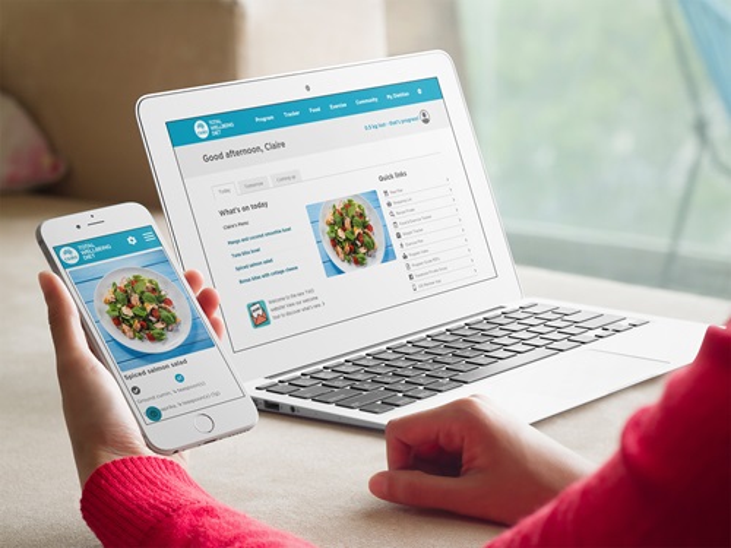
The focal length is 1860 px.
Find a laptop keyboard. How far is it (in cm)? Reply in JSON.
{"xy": [451, 358], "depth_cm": 119.2}
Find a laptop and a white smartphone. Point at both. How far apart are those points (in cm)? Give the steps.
Laptop: at (375, 249), depth ≈ 126.3 cm
White smartphone: at (148, 326), depth ≈ 105.3 cm
Difference across the image ≈ 13.7 cm
Depth difference = 126.3 - 105.3 = 21.0 cm
Straight-line distance = √(difference across the image² + depth difference²) = √(13.7² + 21.0²) = 25.1 cm
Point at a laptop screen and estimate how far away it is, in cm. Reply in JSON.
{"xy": [331, 212], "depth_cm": 124.7}
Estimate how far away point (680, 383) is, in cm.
74.6
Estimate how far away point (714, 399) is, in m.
0.738
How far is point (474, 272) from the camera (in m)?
1.313
